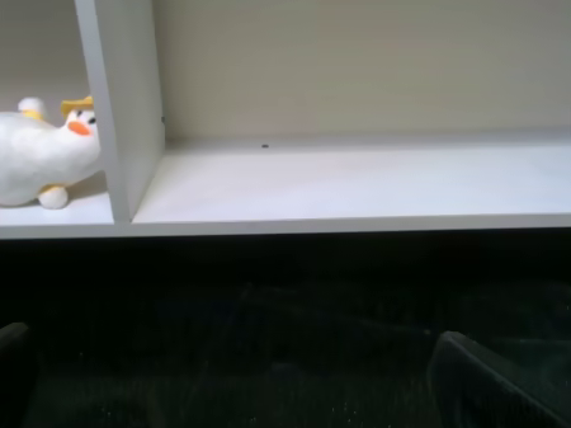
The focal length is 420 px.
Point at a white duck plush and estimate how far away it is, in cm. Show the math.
Location: (28, 156)
Opposite edges: (2, 114), (4, 205)
Span in the image = √((4 - 2)² + (205 - 114)²) = 91 px
Real span ≈ 7.5 cm
Depth = focal length × real span / span in the image = 420 × 7.5 / 91 = 34.6 cm
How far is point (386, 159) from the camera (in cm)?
41.5
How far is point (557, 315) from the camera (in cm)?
33.9
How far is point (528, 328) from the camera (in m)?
0.328
